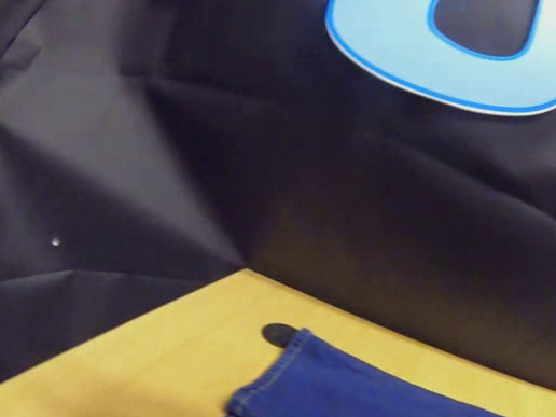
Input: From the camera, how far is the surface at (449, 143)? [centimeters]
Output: The photo places the surface at (449, 143) at a depth of 32.4 cm.
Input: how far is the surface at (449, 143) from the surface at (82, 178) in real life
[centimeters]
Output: The distance from the surface at (82, 178) to the surface at (449, 143) is 48.7 cm.
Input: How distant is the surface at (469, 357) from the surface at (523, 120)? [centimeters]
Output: The distance from the surface at (523, 120) to the surface at (469, 357) is 38.0 cm.
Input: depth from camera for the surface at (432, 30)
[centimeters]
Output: In this image, the depth of the surface at (432, 30) is roughly 29.2 cm.
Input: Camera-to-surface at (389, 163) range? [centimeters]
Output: Relative to the camera, the surface at (389, 163) sits at a depth of 36.4 cm.
